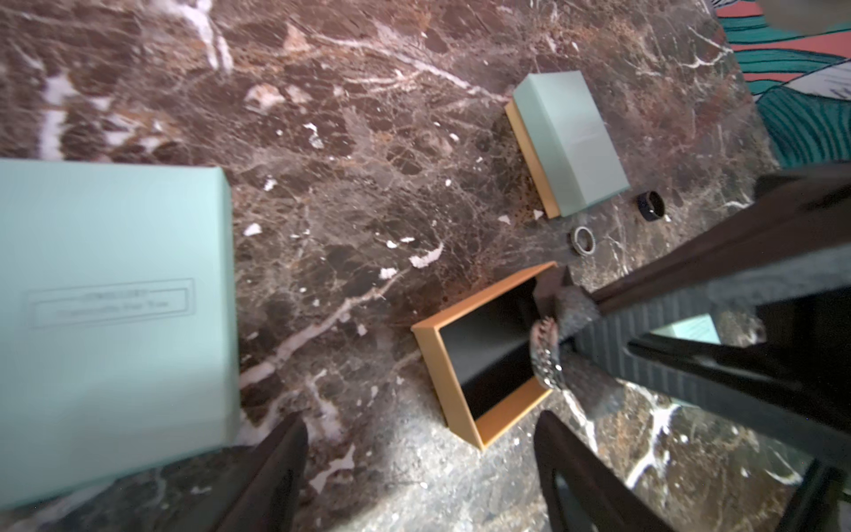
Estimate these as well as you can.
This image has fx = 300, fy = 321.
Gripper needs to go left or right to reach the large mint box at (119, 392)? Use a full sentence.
With respect to the fingers, the large mint box at (119, 392) is located on the left.
